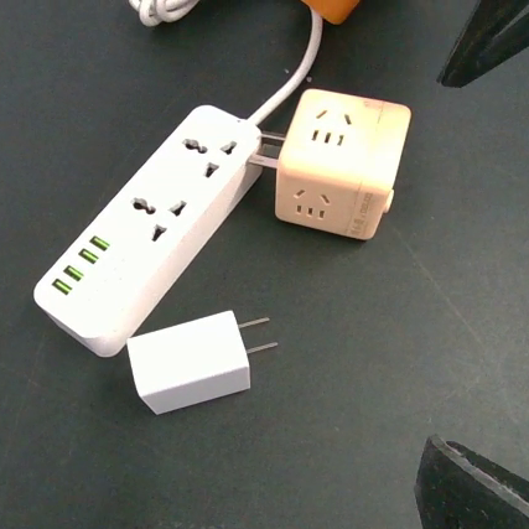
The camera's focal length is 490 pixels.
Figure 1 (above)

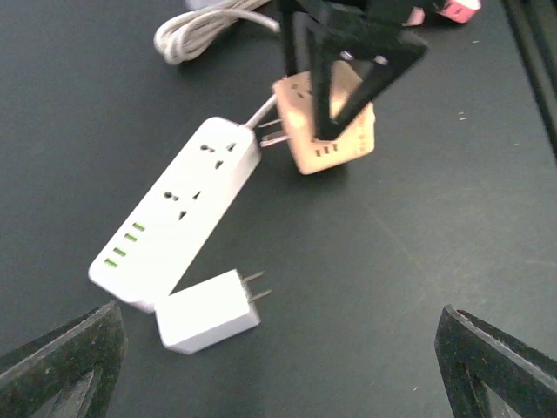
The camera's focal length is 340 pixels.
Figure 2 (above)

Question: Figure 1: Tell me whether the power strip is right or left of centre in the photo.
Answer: left

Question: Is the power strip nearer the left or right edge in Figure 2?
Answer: left

